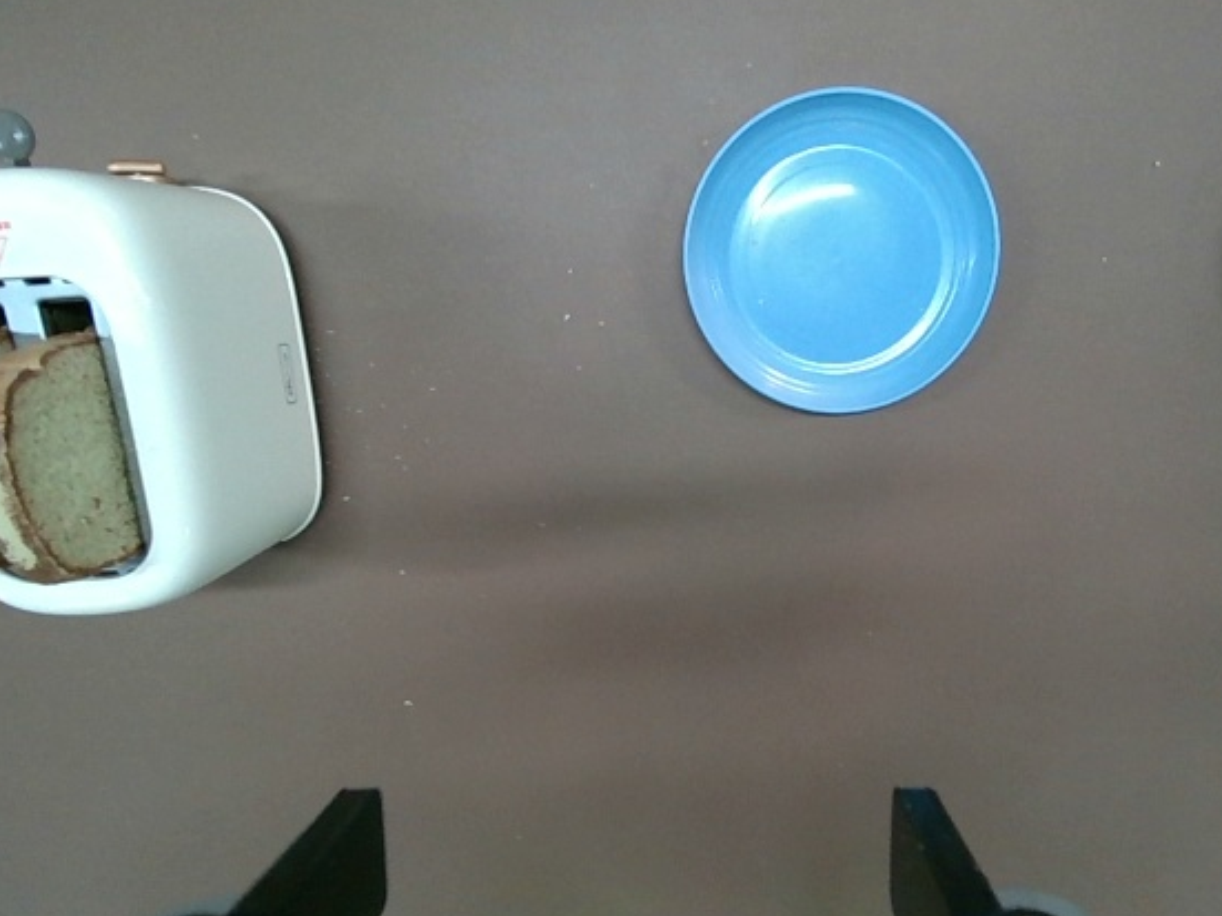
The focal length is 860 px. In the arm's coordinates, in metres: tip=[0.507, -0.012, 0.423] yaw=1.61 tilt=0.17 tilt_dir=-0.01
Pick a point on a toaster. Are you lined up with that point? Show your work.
Toaster: pixel (178, 273)
Going straight down, the gripper lands at: (684, 407)
Gap right in the picture ≈ -0.252 m
Gap up in the picture ≈ 0.097 m
Picture right, in the arm's axes = (cos(yaw), sin(yaw)) = (cos(1.61), sin(1.61)) = (-0.039, 0.999)
Picture up, in the arm's axes = (-sin(yaw), cos(yaw)) = (-0.999, -0.039)
Move = gap right · picture right + gap up · picture up = -0.252 · (-0.039, 0.999) + 0.097 · (-0.999, -0.039) = (-0.087, -0.256) m
Target = tip + move = (0.507, -0.012) + (-0.087, -0.256) = (0.420, -0.268) m
Distance to move = √((-0.087)² + (-0.256)²) = 0.270 m
Lined up (within 0.02 m)? 0.270 ≥ 0.02, so no
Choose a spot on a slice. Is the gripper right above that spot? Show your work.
Slice: pixel (54, 473)
Going straight down, the gripper lands at: (684, 407)
Gap right in the picture ≈ -0.277 m
Gap up in the picture ≈ 0.013 m, after correcting for the viewing angle (in raw pixels, the point is below the landing spot)
Picture right, in the arm's axes = (cos(yaw), sin(yaw)) = (cos(1.61), sin(1.61)) = (-0.039, 0.999)
Picture up, in the arm's axes = (-sin(yaw), cos(yaw)) = (-0.999, -0.039)
Move = gap right · picture right + gap up · picture up = -0.277 · (-0.039, 0.999) + 0.013 · (-0.999, -0.039) = (-0.002, -0.277) m
Target = tip + move = (0.507, -0.012) + (-0.002, -0.277) = (0.505, -0.289) m
Distance to move = √((-0.002)² + (-0.277)²) = 0.277 m
Lined up (within 0.02 m)? 0.277 ≥ 0.02, so no
